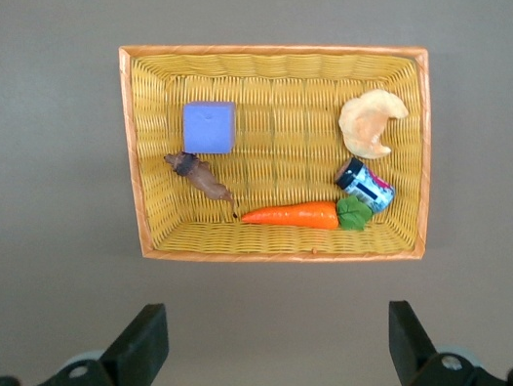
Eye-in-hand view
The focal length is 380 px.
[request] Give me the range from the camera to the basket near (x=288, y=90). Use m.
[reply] Depth: 0.535 m.
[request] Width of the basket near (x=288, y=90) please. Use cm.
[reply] I'd say 38.8 cm.
